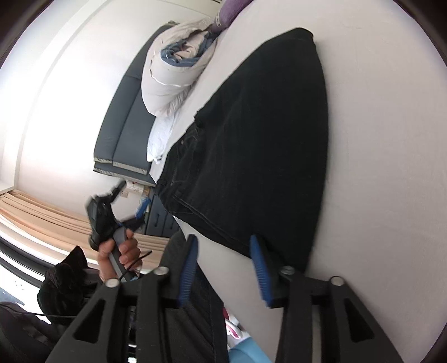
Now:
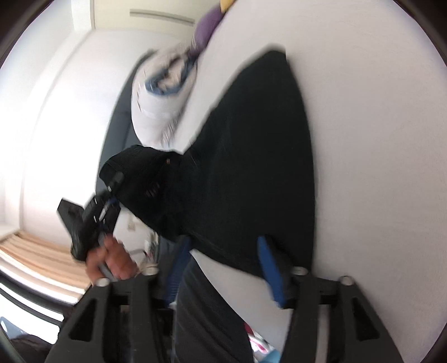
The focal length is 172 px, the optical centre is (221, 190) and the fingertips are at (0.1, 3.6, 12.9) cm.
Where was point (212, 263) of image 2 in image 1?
[207, 243]
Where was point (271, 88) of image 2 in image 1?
[295, 66]
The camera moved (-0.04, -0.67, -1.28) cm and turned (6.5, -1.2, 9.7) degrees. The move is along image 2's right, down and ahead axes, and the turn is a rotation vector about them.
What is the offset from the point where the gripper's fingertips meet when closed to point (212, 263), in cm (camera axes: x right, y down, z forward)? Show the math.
In image 1: (207, 243)
Lens distortion: small
Without the rotation = (207, 243) rotated by (-6.5, 1.2, -9.7) degrees = (221, 266)
Parallax in x = 221 - 212 = 9 px, too small to triangulate
Estimated depth ≈ 21.7 cm
Right of the camera ≈ -1.3 cm
Down from the camera ≈ 9.8 cm
From the fingertips = (right, down, depth) - fingertips = (-1.3, 9.8, 21.7) - (0.1, 3.6, 12.9) = (-1.4, 6.2, 8.8) cm
Between the fingers? no
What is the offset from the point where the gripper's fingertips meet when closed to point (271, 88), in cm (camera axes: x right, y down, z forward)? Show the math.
In image 1: (295, 66)
Lens distortion: too large to triangulate
Estimated depth ≈ 13.0 cm
Right of the camera ≈ 4.4 cm
Down from the camera ≈ -9.2 cm
From the fingertips = (right, down, depth) - fingertips = (4.4, -9.2, 13.0) - (0.1, 3.6, 12.9) = (4.3, -12.8, 0.1) cm
Between the fingers? no
